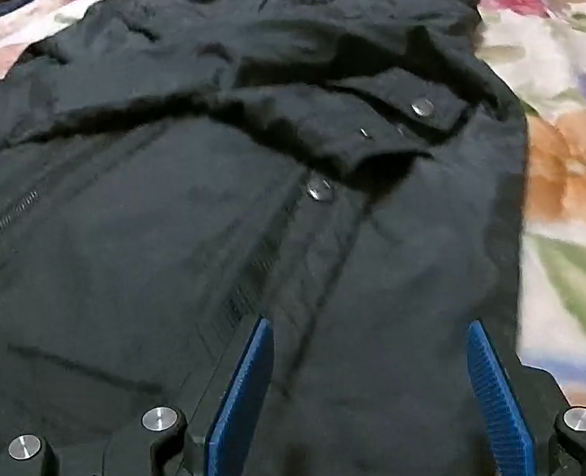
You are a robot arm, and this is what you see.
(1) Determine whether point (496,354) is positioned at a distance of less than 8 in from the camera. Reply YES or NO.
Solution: YES
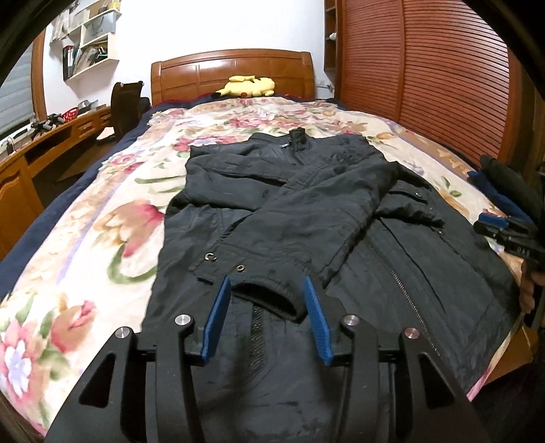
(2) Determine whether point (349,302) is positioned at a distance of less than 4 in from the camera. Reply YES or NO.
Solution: NO
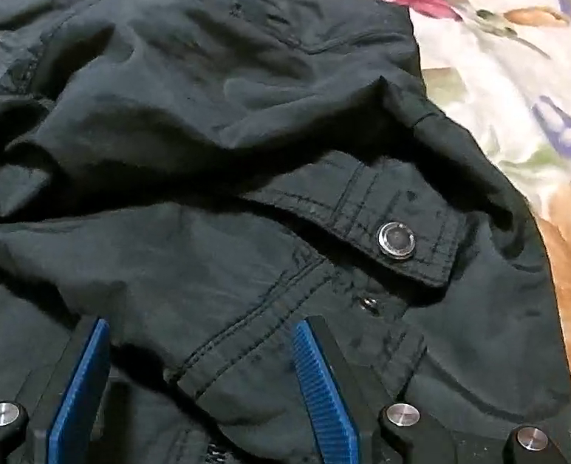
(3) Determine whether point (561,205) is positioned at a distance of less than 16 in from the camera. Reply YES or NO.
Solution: YES
